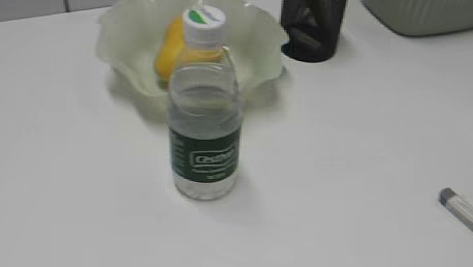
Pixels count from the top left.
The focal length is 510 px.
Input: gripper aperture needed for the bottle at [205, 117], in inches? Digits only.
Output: 2.2
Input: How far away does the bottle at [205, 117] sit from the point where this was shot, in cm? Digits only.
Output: 39.4
